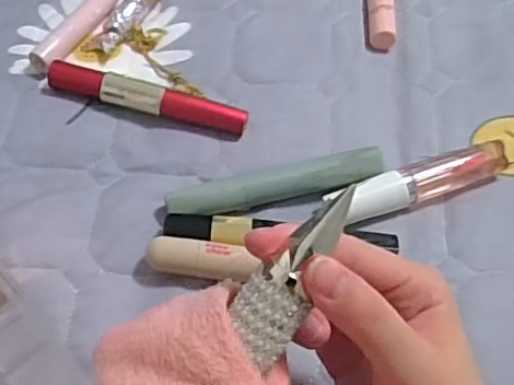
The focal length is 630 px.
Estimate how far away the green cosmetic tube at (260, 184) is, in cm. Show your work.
Edges: (165, 209), (383, 161)
Physical size: about 12.9 cm
Apparent size = sqrt((383 - 165)^2 + (209 - 161)^2) = 223 px
Depth = focal length * physical size / apparent size = 630 * 12.9 / 223 = 36.4 cm
